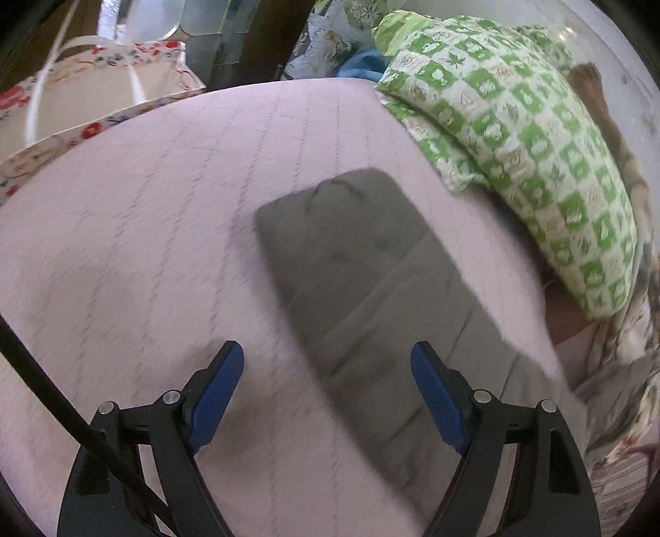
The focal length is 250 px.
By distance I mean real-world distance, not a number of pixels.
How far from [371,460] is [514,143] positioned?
1.117 feet

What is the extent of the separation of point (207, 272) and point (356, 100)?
29.8 cm

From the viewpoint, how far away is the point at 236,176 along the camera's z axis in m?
0.159

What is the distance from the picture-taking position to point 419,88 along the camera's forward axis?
24.4 cm

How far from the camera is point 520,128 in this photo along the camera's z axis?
197 mm

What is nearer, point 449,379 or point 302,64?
point 449,379

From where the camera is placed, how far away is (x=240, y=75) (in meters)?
0.464

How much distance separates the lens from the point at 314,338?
0.438ft

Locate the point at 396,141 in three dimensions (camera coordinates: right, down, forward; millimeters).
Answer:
(80, -160, 265)

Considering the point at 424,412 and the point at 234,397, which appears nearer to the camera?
the point at 234,397

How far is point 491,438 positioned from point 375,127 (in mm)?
308

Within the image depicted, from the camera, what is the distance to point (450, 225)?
0.797ft

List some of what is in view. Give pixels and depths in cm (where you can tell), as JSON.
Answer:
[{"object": "floral bag", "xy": [83, 95]}, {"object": "pink sheet", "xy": [144, 231], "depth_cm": 11.6}, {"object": "green-and-white checked pillow", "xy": [515, 123], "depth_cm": 19.9}]

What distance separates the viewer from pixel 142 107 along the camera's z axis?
0.157 metres

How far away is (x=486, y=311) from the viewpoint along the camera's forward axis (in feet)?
0.699

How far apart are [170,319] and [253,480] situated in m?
0.089

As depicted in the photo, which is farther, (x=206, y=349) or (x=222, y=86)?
(x=222, y=86)

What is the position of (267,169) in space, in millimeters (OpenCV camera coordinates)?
(-46, -79, 172)
